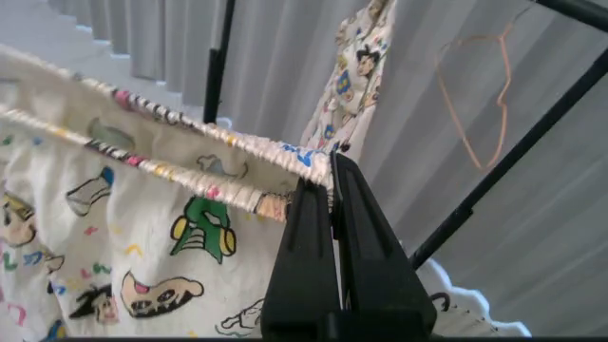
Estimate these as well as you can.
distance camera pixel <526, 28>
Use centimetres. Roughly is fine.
90 centimetres
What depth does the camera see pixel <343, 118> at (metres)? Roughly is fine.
0.62 metres
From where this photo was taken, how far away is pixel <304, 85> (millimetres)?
1404 millimetres
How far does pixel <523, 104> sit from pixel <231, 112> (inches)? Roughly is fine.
52 inches
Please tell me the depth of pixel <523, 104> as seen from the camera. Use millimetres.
976 millimetres
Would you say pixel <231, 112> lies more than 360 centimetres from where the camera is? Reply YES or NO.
NO
